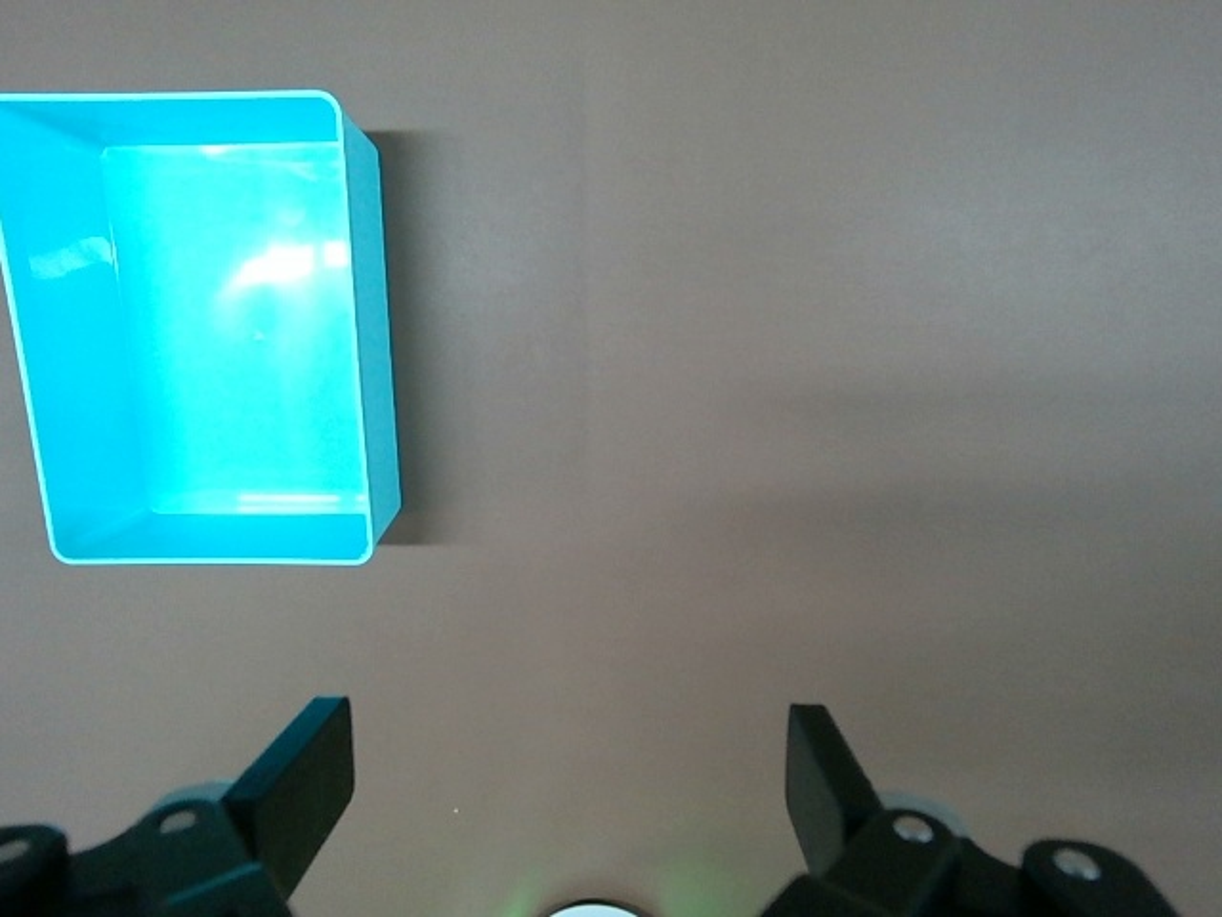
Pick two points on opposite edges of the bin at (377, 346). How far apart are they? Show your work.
Real size: about 32.7 cm
Opposite edges: (196, 93), (202, 561)
Apparent size = sqrt((202 - 196)^2 + (561 - 93)^2) = 468 px
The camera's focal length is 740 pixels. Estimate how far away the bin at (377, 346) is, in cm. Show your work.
Depth = focal length * real size / apparent size = 740 * 32.7 / 468 = 51.7 cm
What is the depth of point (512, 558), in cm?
64.1
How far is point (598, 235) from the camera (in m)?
0.585
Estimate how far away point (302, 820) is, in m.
0.129
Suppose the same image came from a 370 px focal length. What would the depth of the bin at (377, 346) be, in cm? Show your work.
Depth = focal length * real size / apparent size = 370 * 32.7 / 468 = 25.9 cm
